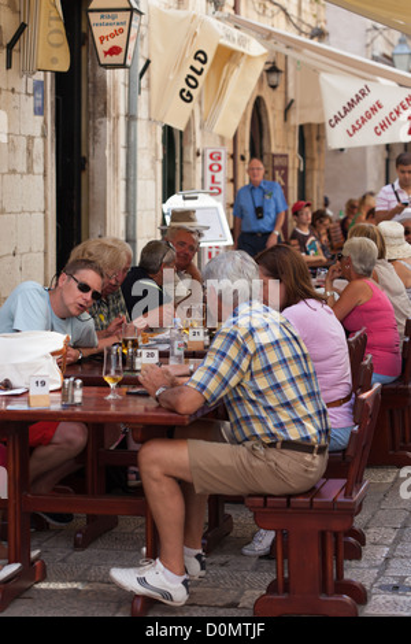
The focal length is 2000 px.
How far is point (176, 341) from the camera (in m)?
10.399
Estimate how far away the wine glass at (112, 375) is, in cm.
892.7
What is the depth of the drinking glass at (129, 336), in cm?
1064.8
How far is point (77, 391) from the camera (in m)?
8.444
